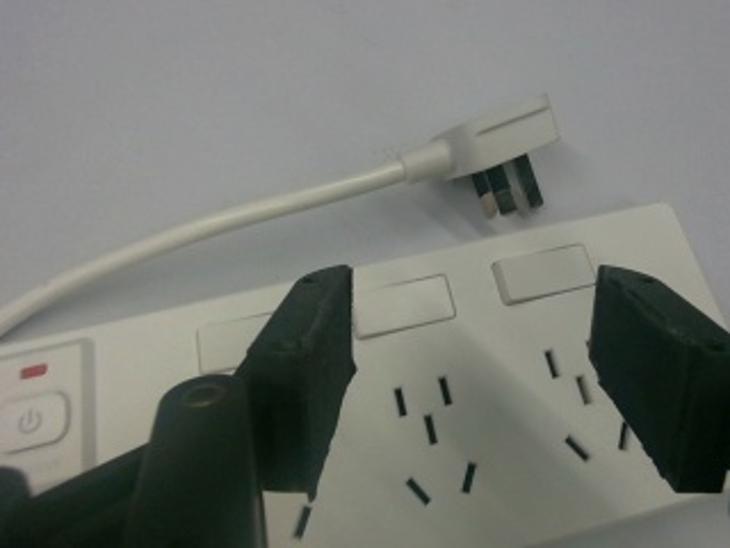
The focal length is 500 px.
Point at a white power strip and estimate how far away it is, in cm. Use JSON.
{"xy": [487, 457], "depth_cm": 13.1}
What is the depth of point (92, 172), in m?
0.187
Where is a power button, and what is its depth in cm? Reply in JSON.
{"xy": [30, 421], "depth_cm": 13.0}
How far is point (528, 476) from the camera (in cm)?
13.0
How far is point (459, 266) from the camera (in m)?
0.149
